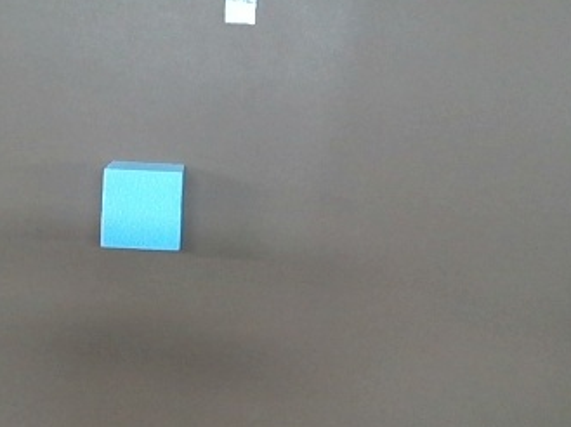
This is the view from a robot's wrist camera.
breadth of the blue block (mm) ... 63
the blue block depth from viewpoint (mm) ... 521
